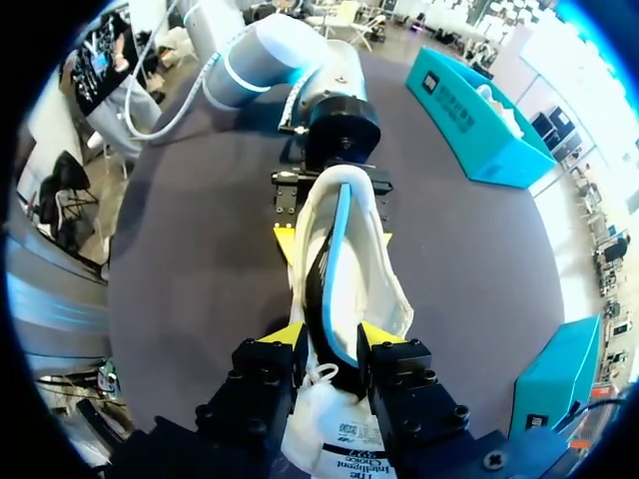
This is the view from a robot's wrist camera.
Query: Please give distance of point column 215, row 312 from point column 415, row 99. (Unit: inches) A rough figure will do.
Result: 24 in
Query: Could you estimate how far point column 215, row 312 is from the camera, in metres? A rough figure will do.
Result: 0.20 m
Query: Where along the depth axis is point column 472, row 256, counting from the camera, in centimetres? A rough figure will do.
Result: 28 cm
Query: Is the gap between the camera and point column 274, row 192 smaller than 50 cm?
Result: Yep
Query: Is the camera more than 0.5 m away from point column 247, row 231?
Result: Nope
